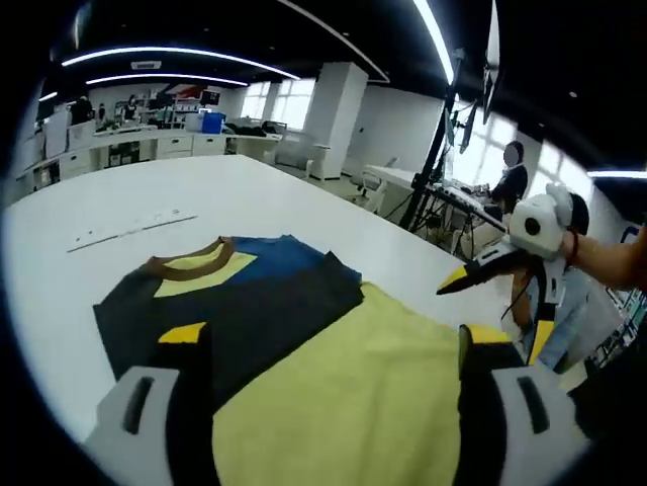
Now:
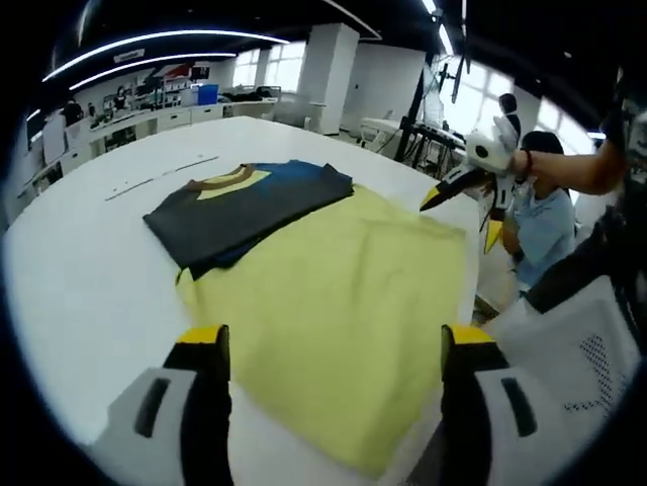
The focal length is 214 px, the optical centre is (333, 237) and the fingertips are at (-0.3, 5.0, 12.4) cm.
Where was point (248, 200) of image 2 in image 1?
[220, 312]
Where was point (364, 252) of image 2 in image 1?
[377, 410]
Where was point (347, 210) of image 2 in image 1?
[355, 328]
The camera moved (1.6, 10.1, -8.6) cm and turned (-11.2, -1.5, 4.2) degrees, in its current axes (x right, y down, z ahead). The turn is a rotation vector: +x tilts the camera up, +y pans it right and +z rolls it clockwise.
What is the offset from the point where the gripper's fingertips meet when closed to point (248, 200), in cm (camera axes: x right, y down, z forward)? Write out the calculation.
In image 1: (220, 312)
Lens distortion: too large to triangulate
Estimated depth ≈ 29.0 cm
Right of the camera ≈ -12.4 cm
Down from the camera ≈ -5.3 cm
Offset = (right, down, depth) − fingertips = (-12.4, -5.3, 29.0) − (-0.3, 5.0, 12.4) = (-12.1, -10.3, 16.6) cm
Between the fingers? no
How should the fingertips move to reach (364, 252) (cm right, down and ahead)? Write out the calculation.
In image 1: (377, 410)
Lens distortion: too large to triangulate
Estimated depth ≈ 25.2 cm
Right of the camera = (x − centre x) × depth / focal length = (364 − 333) × 25.2 / 214 = 3.7 cm
Down from the camera = (y − centre y) × depth / focal length = (252 − 237) × 25.2 / 214 = 1.8 cm
Offset = (right, down, depth) − fingertips = (3.7, 1.8, 25.2) − (-0.3, 5.0, 12.4) = (4.0, -3.2, 12.8) cm
Between the fingers? no
